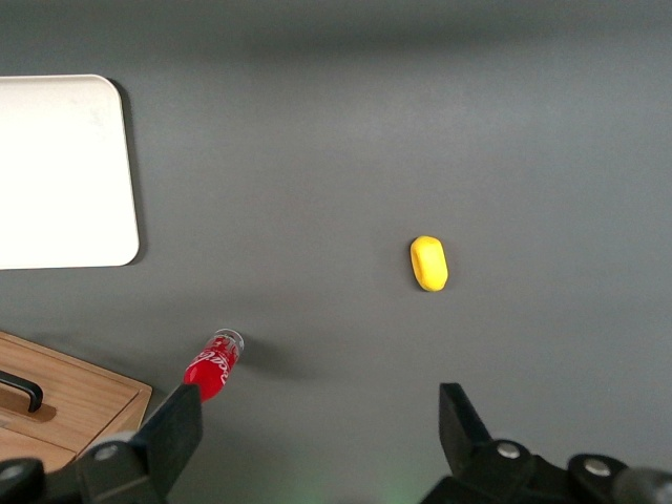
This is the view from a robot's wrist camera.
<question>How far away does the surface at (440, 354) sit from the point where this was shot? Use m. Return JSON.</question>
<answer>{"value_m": 0.641}</answer>
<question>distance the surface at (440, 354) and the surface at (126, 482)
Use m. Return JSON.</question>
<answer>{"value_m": 0.607}</answer>
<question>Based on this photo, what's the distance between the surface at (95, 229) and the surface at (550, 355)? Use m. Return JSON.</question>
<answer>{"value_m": 0.729}</answer>
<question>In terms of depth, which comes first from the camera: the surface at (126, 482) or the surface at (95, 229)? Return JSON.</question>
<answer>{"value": "surface at (126, 482)"}</answer>
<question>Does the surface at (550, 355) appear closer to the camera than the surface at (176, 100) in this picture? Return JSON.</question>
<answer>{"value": false}</answer>
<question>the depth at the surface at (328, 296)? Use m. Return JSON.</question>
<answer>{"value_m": 0.619}</answer>
